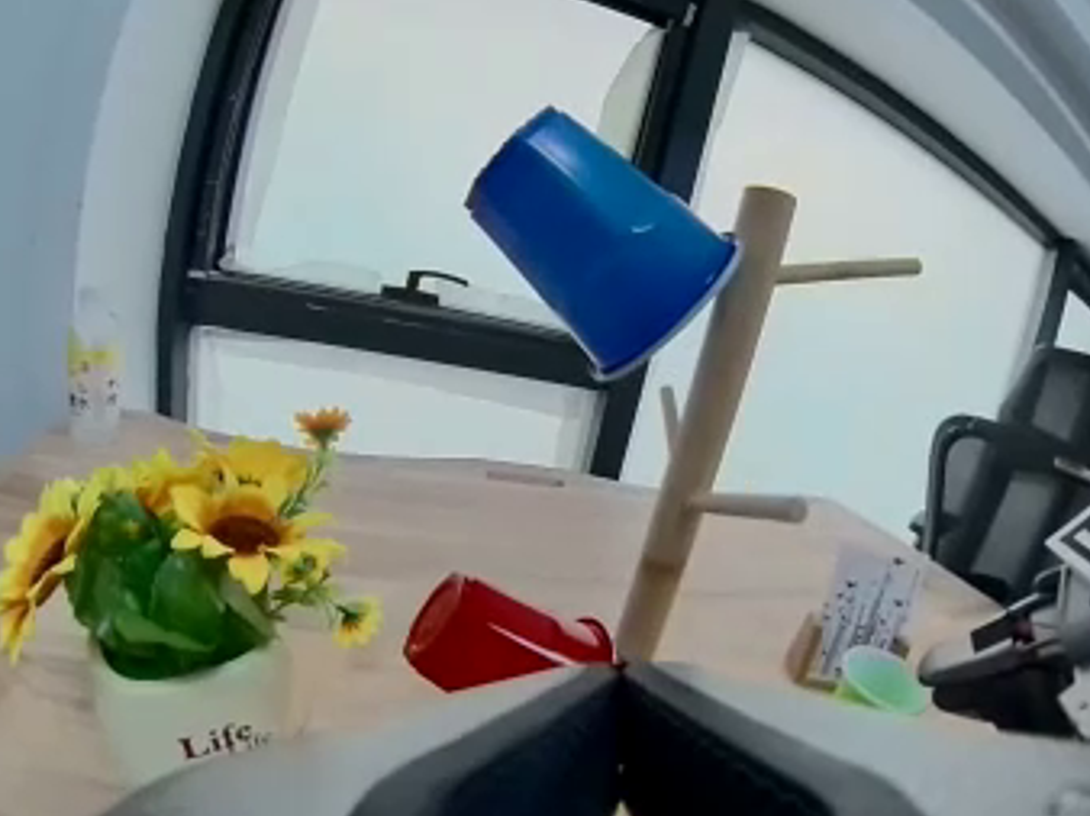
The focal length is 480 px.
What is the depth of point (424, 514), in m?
0.55
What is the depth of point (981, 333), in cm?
143.1
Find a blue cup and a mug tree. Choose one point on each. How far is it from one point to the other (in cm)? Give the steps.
Blue cup: pixel (598, 243), depth ≈ 14.1 cm
Mug tree: pixel (714, 385), depth ≈ 18.5 cm
Offset in the image plane ≈ 6.0 cm
Depth offset = 18.5 − 14.1 = 4.4 cm
Total distance = √(offset in the image plane² + depth offset²) = √(6.0² + 4.4²) = 7.4 cm
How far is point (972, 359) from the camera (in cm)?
144.7
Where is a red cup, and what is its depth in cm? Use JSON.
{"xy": [491, 633], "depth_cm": 19.0}
